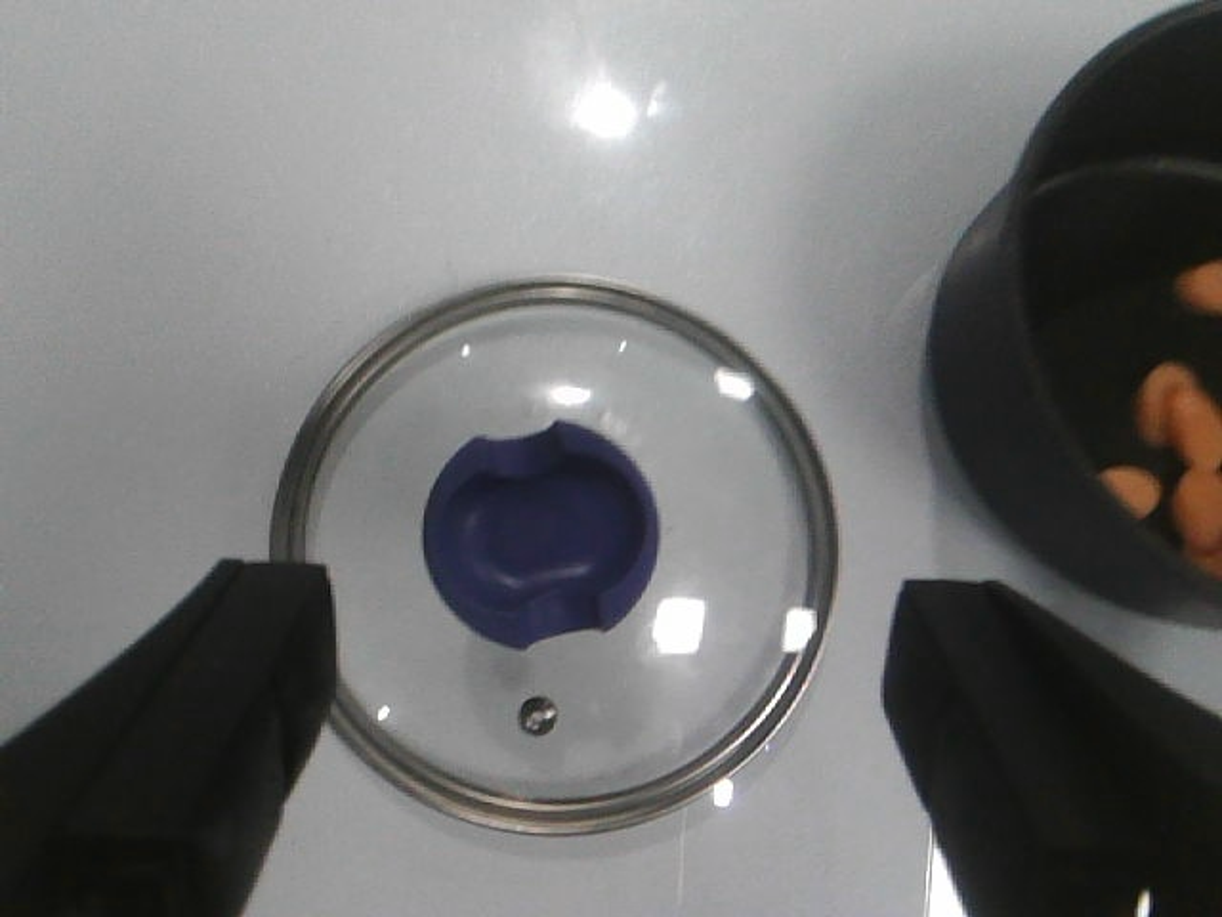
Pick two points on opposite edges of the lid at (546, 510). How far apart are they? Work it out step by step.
Real size ≈ 17.2 cm
Endpoints: (468, 294), (656, 815)
Size in pixels = √((656 − 468)² + (815 − 294)²) = 554 px
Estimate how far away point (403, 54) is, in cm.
33.7
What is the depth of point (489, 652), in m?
0.29
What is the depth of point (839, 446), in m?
0.30
